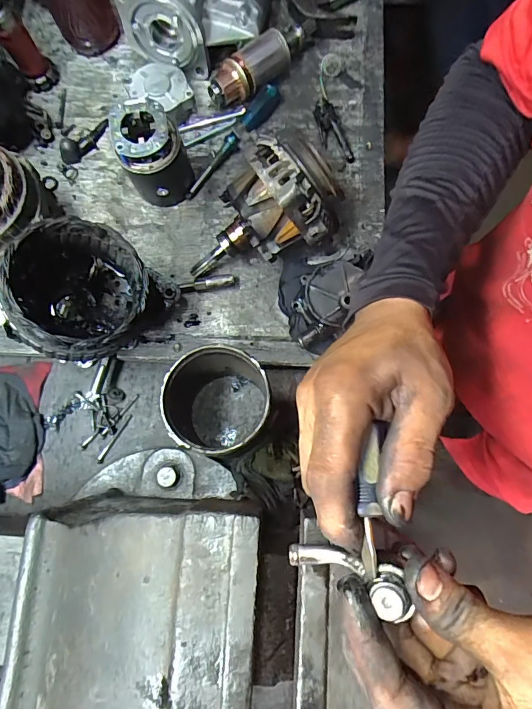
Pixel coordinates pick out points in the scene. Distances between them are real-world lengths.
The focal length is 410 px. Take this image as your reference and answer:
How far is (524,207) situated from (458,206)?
0.10 metres

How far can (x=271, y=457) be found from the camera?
453mm

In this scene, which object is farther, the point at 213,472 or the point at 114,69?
the point at 114,69

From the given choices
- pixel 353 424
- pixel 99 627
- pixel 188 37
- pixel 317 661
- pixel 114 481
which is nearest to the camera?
pixel 353 424

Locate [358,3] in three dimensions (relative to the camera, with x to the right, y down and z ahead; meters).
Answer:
(0.138, -0.523, 0.612)

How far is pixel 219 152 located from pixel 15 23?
285 millimetres

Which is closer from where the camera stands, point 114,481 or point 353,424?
point 353,424

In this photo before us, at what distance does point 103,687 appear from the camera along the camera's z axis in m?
0.24

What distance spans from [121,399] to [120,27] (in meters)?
0.54

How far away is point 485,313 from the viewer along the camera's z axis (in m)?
0.39

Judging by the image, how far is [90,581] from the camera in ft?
0.87

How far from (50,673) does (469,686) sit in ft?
0.87

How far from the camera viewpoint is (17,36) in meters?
0.52

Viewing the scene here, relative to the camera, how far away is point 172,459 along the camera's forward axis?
481 mm

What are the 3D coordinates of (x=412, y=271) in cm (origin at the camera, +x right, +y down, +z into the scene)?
(9.1, -5.2, 25.5)

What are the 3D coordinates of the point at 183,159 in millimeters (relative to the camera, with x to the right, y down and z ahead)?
(-110, -260, 547)

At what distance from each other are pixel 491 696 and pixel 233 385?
40.2 cm

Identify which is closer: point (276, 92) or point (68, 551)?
point (68, 551)

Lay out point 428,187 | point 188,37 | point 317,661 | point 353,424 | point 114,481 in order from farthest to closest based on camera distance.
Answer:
point 188,37, point 114,481, point 428,187, point 317,661, point 353,424

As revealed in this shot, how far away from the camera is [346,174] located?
0.56 m

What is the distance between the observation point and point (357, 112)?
586 millimetres

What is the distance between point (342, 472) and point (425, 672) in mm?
113

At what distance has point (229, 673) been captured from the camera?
0.735ft
